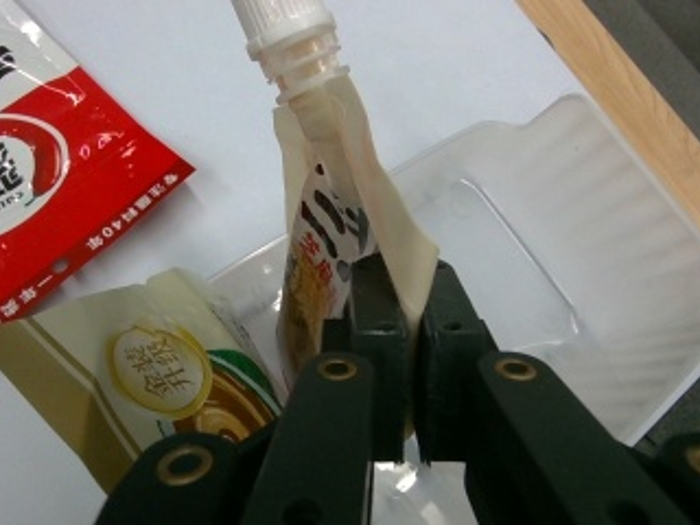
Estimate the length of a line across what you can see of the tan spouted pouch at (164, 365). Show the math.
Physical size: about 5.0 cm
Opposite edges: (43, 413), (245, 335)
Size in pixels = sqrt((245 - 43)^2 + (413 - 335)^2) = 217 px
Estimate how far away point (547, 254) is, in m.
0.294
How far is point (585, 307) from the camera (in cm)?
28.8
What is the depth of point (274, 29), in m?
0.084
